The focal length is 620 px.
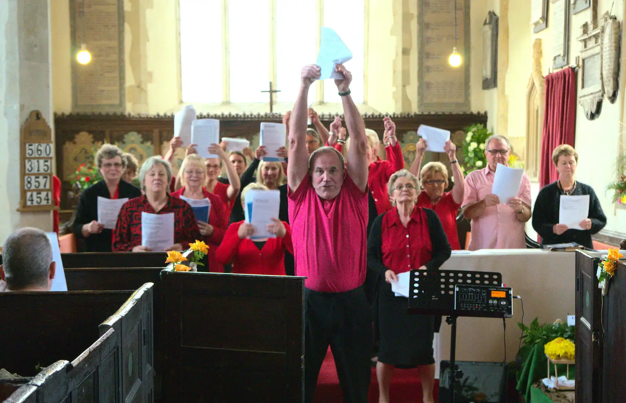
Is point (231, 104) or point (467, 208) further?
point (231, 104)

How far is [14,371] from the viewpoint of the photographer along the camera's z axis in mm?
2123

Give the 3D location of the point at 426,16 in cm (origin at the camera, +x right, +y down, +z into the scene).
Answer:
(189, -309, 1025)

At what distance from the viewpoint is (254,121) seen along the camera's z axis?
10.1m

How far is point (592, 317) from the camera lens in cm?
271

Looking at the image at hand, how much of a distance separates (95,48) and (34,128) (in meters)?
4.41

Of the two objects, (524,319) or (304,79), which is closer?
(304,79)

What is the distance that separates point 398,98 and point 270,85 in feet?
7.30

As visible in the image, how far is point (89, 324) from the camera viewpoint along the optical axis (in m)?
2.20

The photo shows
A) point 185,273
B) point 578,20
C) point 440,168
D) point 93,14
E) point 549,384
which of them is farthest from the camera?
point 93,14

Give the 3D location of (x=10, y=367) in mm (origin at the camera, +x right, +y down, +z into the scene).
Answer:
(-1042, 574, 2121)

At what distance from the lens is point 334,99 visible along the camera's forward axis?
1098 cm

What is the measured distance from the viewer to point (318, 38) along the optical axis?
10805 millimetres

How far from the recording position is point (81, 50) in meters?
9.24

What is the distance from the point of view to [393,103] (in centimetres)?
1045

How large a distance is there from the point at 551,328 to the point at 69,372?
315cm

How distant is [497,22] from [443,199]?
19.8 ft

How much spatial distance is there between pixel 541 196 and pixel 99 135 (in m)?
7.70

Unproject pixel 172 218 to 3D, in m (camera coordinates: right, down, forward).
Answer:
(-0.83, 0.10, 3.65)

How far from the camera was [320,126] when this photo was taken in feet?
15.3

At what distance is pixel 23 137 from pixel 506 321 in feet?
15.9

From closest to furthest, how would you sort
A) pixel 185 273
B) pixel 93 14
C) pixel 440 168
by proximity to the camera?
pixel 185 273 → pixel 440 168 → pixel 93 14

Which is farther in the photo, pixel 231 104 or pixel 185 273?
pixel 231 104
